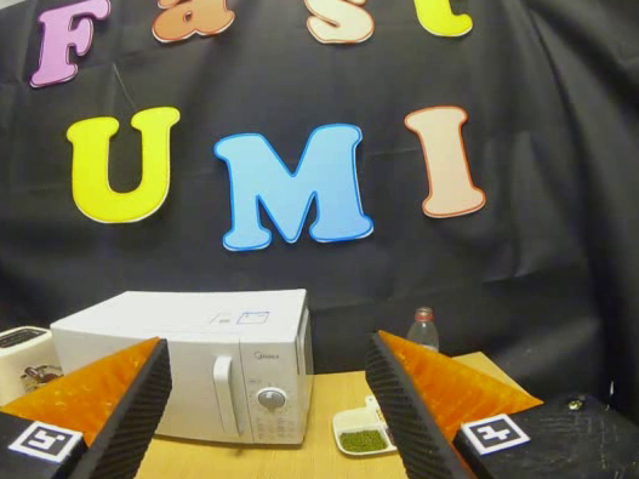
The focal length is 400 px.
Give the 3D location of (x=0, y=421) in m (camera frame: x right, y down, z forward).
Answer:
(-0.075, 0.058, 0.063)

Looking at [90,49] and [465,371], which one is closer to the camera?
[465,371]

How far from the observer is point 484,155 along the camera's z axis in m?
0.88

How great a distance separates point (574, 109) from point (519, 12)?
1.222 feet

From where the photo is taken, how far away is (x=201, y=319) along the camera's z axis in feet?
2.04

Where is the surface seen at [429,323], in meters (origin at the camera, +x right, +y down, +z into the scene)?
(0.202, 0.176, 0.679)

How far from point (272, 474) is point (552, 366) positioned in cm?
74.7

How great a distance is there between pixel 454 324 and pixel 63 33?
1.41 m

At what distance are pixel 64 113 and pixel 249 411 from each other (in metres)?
0.93

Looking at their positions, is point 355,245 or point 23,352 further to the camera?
point 355,245

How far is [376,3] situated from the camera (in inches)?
34.20

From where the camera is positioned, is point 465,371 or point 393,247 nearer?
point 465,371

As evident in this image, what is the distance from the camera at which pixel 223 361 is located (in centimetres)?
52.1

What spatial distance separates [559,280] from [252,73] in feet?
3.20

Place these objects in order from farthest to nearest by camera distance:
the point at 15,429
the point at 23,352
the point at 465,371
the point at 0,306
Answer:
1. the point at 0,306
2. the point at 23,352
3. the point at 465,371
4. the point at 15,429

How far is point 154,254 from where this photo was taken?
2.822 feet

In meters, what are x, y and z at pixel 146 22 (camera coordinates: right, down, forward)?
(-0.470, -0.674, 0.838)

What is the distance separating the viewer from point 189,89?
85.3 cm

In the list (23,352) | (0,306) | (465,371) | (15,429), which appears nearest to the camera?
(15,429)

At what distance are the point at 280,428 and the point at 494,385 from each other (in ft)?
1.74

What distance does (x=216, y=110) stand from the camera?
86.0cm

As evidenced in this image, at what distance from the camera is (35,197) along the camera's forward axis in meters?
0.82

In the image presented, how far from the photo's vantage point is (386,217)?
2.906ft
